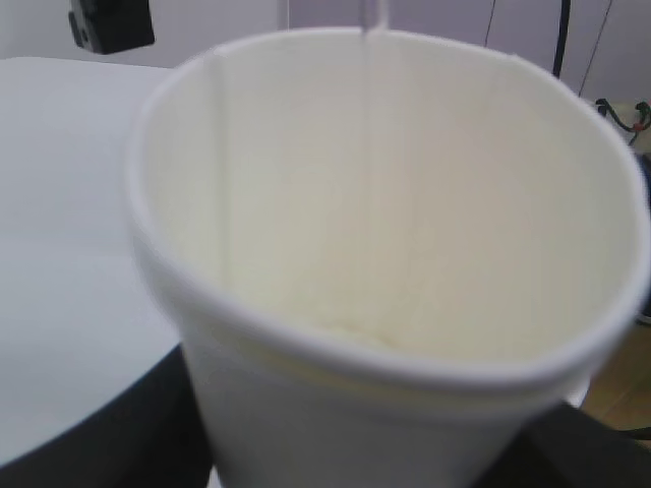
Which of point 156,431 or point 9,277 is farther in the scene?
point 9,277

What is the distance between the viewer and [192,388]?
89 mm

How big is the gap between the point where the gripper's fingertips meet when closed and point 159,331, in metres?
0.173

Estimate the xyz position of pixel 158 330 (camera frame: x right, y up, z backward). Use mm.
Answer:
(-89, -55, -267)

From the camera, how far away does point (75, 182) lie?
38.9 cm

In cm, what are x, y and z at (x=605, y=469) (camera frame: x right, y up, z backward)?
(3.5, -3.1, -6.4)

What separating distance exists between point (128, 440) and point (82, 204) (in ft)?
1.085

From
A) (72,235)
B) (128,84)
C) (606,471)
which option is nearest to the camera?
(606,471)

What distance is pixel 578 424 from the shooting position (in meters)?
0.076

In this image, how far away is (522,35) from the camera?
1.557 meters

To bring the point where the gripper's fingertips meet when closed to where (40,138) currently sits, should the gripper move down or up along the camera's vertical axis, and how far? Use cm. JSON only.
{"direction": "up", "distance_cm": 11.0}

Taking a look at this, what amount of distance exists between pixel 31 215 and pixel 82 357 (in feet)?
0.488

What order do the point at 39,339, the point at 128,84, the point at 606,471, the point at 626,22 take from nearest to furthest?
the point at 606,471, the point at 39,339, the point at 128,84, the point at 626,22

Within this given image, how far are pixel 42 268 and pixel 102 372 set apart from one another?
99 millimetres

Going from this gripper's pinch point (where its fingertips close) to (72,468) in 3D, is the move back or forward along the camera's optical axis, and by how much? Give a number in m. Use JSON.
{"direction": "back", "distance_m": 0.055}

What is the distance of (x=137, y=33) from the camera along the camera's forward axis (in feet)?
0.296

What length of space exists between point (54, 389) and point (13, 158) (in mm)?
260

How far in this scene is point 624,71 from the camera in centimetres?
167.3

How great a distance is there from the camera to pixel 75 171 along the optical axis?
0.404 m

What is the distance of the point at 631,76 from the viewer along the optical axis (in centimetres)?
168.1

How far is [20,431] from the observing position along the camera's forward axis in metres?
0.215

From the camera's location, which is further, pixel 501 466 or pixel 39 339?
pixel 39 339

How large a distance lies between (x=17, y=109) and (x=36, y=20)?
0.663ft

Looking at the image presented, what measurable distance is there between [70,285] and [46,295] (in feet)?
0.044

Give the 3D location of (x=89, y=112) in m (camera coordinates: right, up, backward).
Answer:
(-0.234, 0.114, -0.500)

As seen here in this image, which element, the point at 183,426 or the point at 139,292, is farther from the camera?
the point at 139,292

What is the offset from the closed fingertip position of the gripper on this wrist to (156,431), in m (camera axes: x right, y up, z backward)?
(-0.027, 0.002, 0.046)
